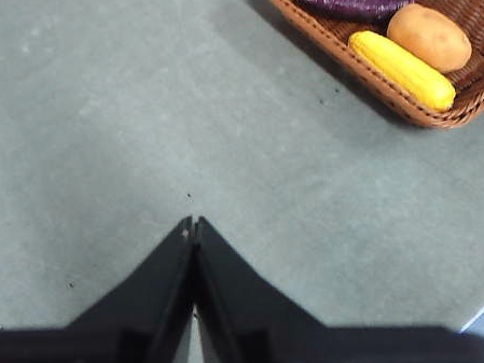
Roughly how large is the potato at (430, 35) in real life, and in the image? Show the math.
Actual size ≈ 9.1 cm
Edges: (396, 13), (467, 60)
Size in the image = √((467 − 396)² + (60 − 13)²) = 85 px
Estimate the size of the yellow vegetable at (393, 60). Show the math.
Actual size ≈ 12.7 cm
Edges: (356, 32), (452, 104)
Size in the image = √((452 − 356)² + (104 − 32)²) = 120 px
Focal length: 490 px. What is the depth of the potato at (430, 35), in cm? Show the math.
Depth = focal length × actual size / size in the image = 490 × 9.1 / 85 = 52.5 cm
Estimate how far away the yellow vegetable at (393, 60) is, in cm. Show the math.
Depth = focal length × actual size / size in the image = 490 × 12.7 / 120 = 51.9 cm
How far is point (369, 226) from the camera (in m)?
0.486
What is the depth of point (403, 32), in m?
0.544
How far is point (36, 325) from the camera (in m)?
0.462
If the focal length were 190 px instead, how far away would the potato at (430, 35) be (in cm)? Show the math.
Depth = focal length × actual size / size in the image = 190 × 9.1 / 85 = 20.3 cm
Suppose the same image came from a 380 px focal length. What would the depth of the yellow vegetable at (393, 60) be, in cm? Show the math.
Depth = focal length × actual size / size in the image = 380 × 12.7 / 120 = 40.2 cm
